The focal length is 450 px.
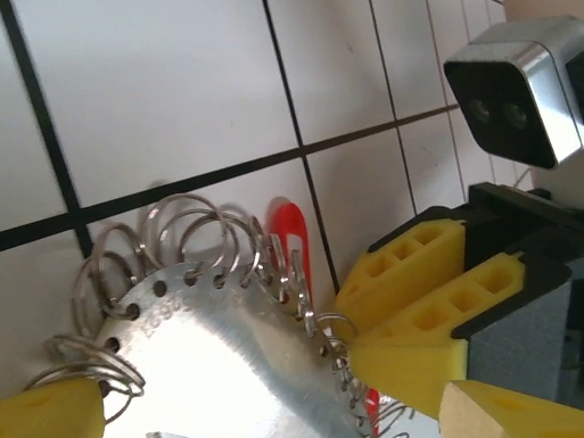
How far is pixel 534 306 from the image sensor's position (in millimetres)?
133

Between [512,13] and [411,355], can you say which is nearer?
[411,355]

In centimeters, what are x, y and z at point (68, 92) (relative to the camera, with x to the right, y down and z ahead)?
(-5.4, -3.0, 10.6)

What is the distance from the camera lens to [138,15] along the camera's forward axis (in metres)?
0.12

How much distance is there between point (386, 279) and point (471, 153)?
248 mm

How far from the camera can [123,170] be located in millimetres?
116

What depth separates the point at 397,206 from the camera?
0.25m

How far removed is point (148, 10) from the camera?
0.13 metres

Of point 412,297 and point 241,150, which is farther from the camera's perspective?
point 412,297

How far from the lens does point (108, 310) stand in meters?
0.11

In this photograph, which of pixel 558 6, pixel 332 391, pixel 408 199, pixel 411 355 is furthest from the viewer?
pixel 558 6

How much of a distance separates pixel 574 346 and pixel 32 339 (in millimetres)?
163

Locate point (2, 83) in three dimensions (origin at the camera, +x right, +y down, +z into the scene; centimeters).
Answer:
(-6.2, -2.9, 9.4)

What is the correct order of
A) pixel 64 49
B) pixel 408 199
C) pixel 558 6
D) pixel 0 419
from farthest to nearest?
pixel 558 6, pixel 408 199, pixel 64 49, pixel 0 419

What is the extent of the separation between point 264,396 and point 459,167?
0.26 meters

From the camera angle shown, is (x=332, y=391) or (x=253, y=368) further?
(x=332, y=391)

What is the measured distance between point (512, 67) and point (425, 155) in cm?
15.9

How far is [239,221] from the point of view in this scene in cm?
14.7

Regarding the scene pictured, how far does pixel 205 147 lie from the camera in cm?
14.0

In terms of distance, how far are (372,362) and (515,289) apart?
0.05m

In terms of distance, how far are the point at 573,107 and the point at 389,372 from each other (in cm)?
9.8

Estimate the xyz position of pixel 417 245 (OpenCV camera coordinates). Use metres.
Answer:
(0.050, 0.011, 0.182)

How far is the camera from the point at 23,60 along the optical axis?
0.10 meters
